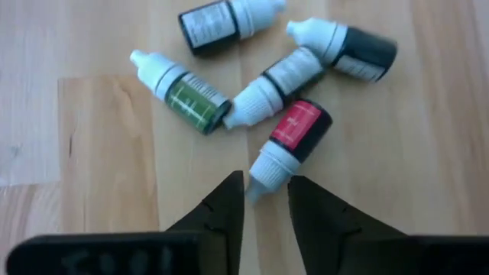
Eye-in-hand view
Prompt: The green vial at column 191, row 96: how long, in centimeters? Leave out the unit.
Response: 4.9

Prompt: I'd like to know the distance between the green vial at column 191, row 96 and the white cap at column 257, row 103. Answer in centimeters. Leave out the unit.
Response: 2.8

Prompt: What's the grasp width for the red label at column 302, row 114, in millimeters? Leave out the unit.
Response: 11

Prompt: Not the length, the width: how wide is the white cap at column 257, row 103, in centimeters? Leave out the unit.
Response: 1.5

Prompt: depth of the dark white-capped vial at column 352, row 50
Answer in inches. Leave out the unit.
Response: 4.2

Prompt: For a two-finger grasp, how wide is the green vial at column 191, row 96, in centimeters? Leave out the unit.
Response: 1.6

